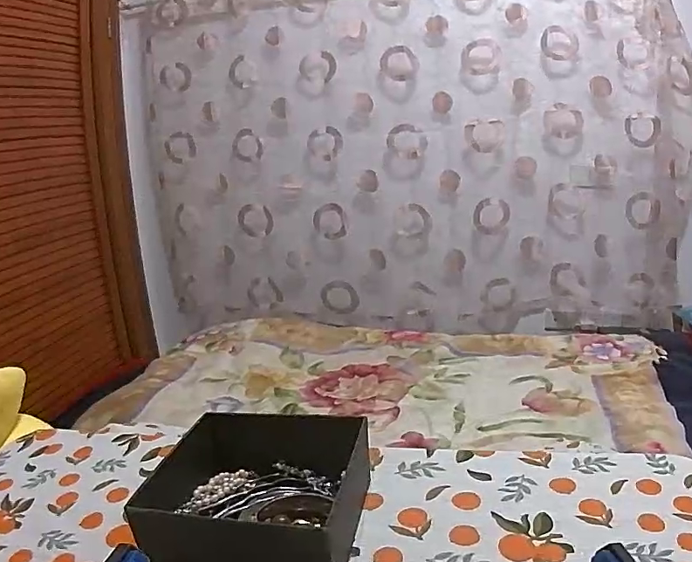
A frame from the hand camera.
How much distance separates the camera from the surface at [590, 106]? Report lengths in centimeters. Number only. 189.2
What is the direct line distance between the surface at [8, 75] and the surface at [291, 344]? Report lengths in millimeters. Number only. 1038
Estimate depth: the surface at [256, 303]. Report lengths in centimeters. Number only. 236.6
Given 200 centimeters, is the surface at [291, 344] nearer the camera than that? yes
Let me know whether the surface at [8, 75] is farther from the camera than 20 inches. yes
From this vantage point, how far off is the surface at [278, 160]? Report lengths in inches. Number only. 86.9
